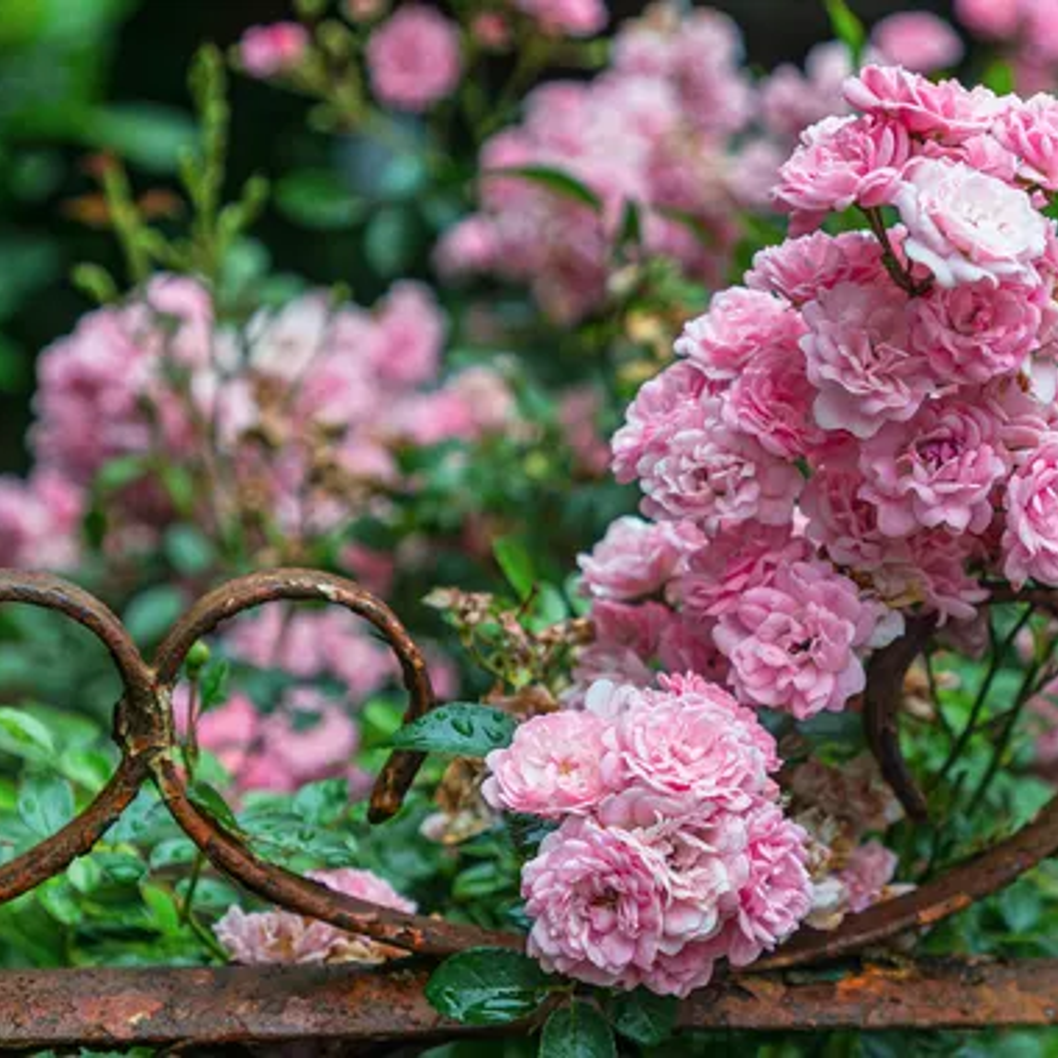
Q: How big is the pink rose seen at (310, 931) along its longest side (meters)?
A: 0.056m end to end.
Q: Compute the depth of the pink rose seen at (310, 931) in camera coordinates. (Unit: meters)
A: That's 0.819m.
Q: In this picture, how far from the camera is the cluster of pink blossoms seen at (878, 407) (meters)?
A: The cluster of pink blossoms seen at (878, 407) sits about 0.731m away.
